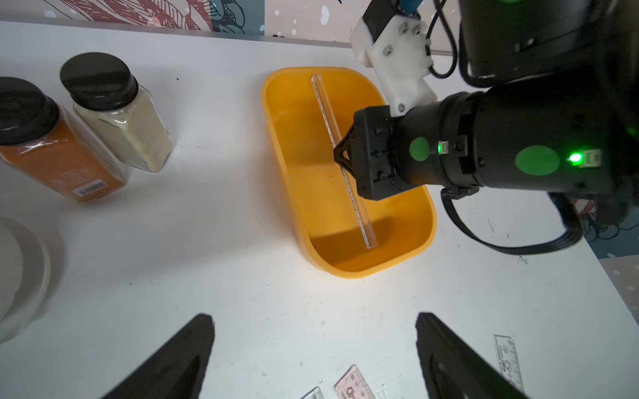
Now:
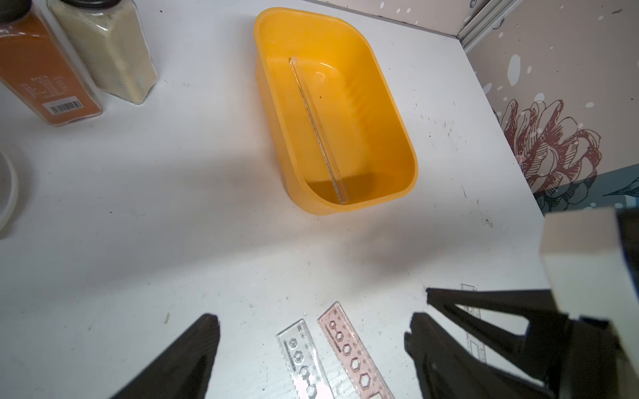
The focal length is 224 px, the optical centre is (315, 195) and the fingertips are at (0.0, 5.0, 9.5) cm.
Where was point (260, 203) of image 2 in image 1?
[272, 263]
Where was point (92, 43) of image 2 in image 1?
[113, 133]
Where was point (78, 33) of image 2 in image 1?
[101, 127]
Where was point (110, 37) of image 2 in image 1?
[127, 129]
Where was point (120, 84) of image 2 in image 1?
[139, 160]
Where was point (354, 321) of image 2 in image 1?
[374, 386]
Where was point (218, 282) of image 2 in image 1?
[230, 349]
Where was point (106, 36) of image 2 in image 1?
[124, 128]
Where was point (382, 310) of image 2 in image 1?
[404, 373]
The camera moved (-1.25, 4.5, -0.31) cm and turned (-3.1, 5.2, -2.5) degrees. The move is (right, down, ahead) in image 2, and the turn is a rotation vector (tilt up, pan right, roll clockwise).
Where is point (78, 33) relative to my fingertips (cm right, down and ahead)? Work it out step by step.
Same point in image 1: (101, 127)
Lens distortion: small
Corrected for the turn = (101, 127) rotated by (3.1, -5.2, 2.5) degrees = (57, 95)
Disparity in y = 95 - 33 = 62 px
Pixels from centre = 95 - 195 = -100 px
Depth = (focal length · move down - pixels from centre · move ahead) / disparity = (224 · 4.5 - (-100) · (-0.31)) / 62 = (1008 - 31) / 62 = 977 / 62 = 15.8 cm
Right of the camera ≈ -16.8 cm
Down from the camera ≈ -10.7 cm
From the fingertips = (right, down, depth) - fingertips = (-16.8, -10.7, 15.8) - (0.0, 5.0, 9.5) = (-16.8, -15.7, 6.3) cm
Between the fingers? no
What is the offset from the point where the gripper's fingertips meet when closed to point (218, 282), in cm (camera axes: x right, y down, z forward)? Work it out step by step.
Same point in image 1: (230, 349)
Lens distortion: small
Corrected for the turn = (230, 349) rotated by (3.1, -5.2, 2.5) degrees = (203, 333)
Disparity in y = 333 - 282 = 51 px
Pixels from centre = 333 - 195 = 138 px
Depth = (focal length · move down - pixels from centre · move ahead) / disparity = (224 · 4.5 - 138 · (-0.31)) / 51 = (1008 - (-42.78)) / 51 = 1050.78 / 51 = 20.6 cm
Right of the camera ≈ -9.0 cm
Down from the camera ≈ 7.5 cm
From the fingertips = (right, down, depth) - fingertips = (-9.0, 7.5, 20.6) - (0.0, 5.0, 9.5) = (-9.0, 2.5, 11.1) cm
Between the fingers? no
